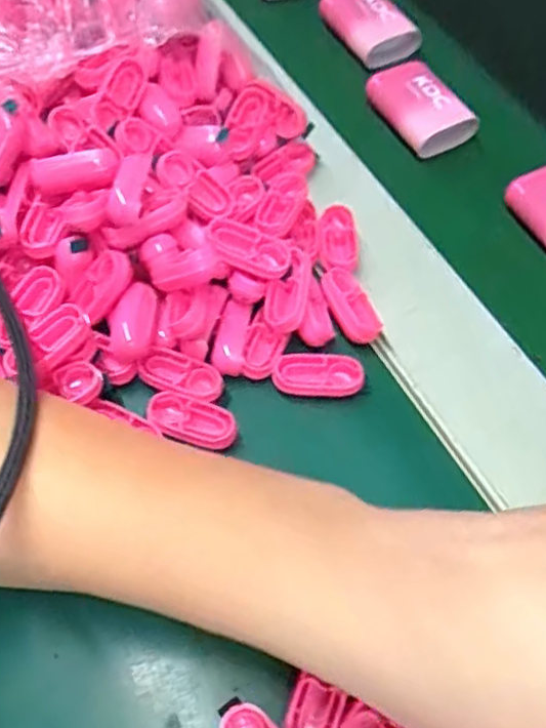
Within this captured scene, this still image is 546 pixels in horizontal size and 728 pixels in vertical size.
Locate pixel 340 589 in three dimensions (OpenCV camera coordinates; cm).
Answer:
(1.6, 5.3, 16.4)

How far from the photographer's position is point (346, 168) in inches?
12.94

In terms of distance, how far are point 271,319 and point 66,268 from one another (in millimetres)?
81

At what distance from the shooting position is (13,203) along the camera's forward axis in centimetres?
27.2

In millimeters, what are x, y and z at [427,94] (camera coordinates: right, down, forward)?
(75, -130, 353)

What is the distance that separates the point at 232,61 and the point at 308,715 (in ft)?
0.868

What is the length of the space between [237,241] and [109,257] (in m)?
0.049

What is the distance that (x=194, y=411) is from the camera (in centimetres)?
26.3

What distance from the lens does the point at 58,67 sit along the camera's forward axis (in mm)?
279

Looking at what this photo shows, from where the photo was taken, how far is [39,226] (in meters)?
0.276

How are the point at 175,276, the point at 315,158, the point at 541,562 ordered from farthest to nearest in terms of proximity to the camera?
the point at 315,158 > the point at 175,276 > the point at 541,562

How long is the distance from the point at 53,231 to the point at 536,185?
0.688ft

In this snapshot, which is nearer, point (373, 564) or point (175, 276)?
point (373, 564)

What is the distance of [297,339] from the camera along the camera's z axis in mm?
283

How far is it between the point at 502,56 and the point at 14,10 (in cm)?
56.1

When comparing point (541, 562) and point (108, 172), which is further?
point (108, 172)

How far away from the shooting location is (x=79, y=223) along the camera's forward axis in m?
0.260

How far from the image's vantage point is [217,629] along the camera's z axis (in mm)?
173

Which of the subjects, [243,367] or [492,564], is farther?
[243,367]

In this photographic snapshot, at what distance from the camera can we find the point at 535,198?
321 millimetres

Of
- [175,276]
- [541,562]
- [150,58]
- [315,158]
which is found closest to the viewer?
[541,562]

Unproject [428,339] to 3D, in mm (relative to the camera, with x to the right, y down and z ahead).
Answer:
(63, -10, 291)

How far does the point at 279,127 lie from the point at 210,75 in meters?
0.037
